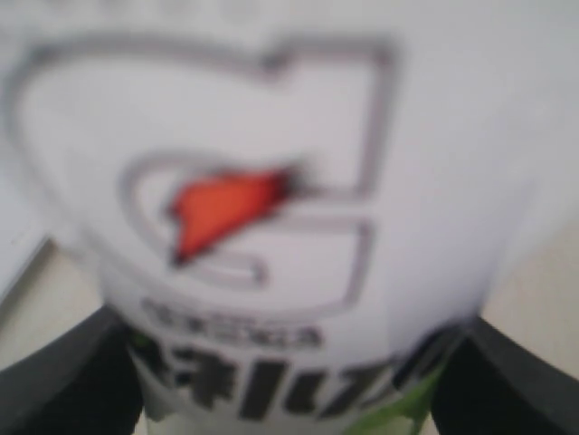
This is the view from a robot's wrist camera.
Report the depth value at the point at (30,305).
around 15.6 cm

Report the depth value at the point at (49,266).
around 16.8 cm

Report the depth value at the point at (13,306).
around 15.6 cm

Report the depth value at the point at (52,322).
around 15.2 cm

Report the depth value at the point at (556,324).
around 15.4 cm

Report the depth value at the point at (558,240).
around 17.9 cm

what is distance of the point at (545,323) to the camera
around 15.5 cm

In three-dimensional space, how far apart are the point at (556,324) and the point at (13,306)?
around 18.8 cm

